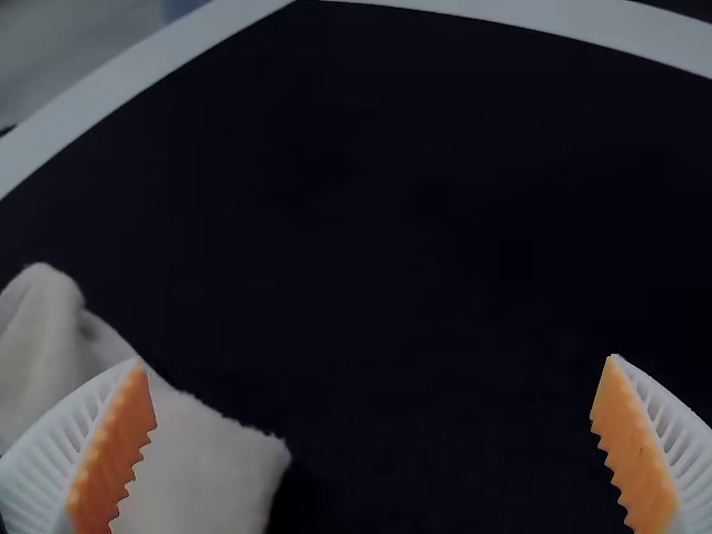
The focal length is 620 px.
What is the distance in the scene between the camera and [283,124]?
526mm

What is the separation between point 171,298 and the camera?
0.38 m

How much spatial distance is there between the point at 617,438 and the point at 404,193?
33.6 cm

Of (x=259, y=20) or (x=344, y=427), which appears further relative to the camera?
(x=259, y=20)

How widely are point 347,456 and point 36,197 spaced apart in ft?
1.35

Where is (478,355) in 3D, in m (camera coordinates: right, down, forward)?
(0.061, 0.041, 0.324)

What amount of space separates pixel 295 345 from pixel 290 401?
1.49 inches

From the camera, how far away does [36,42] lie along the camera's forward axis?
2.408 ft

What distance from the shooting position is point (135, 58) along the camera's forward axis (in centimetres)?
76.0

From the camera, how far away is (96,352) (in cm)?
32.4

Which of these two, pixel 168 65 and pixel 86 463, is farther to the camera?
pixel 168 65

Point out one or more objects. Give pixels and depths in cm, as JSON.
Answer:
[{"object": "towel", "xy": [200, 462], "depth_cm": 26.5}]

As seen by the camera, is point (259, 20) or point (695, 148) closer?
point (695, 148)

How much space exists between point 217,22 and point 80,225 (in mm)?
479

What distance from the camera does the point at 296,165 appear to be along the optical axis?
47.4 centimetres

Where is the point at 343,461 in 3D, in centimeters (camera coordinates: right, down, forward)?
(-1.0, 8.9, 28.8)

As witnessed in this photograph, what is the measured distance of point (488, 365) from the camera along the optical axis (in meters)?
0.32

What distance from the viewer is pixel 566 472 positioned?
266 millimetres
